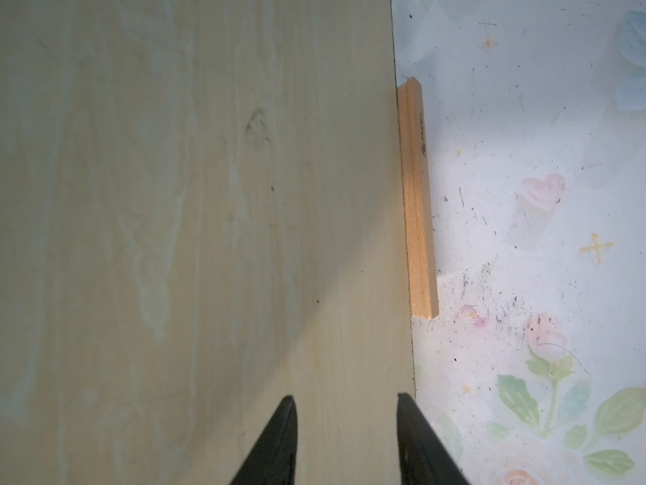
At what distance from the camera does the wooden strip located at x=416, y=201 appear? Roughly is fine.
0.23 metres.

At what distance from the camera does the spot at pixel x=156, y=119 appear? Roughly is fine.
0.10 metres.

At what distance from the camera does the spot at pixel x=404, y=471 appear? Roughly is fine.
0.08 metres.

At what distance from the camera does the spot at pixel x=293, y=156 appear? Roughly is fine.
0.14 metres.

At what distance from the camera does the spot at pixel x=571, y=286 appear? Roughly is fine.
0.24 metres.

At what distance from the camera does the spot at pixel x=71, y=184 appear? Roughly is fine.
0.08 metres.

